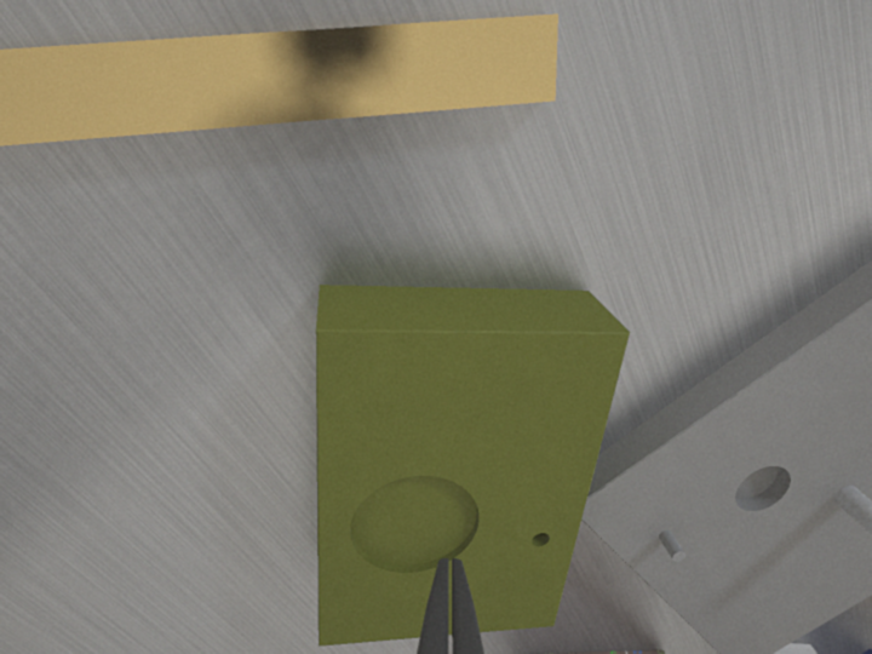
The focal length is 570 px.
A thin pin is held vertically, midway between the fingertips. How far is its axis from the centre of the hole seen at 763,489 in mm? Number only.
140
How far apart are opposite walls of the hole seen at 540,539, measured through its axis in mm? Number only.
6
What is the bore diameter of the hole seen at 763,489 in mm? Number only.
23
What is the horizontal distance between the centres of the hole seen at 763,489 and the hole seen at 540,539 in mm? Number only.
97
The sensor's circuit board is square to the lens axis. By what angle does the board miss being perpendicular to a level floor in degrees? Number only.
62
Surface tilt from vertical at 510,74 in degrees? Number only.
90
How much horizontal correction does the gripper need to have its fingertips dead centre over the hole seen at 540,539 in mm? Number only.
49
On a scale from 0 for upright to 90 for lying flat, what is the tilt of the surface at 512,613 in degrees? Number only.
90
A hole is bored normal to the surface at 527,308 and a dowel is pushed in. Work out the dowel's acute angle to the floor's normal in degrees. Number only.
90
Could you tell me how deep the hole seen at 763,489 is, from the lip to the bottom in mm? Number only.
7
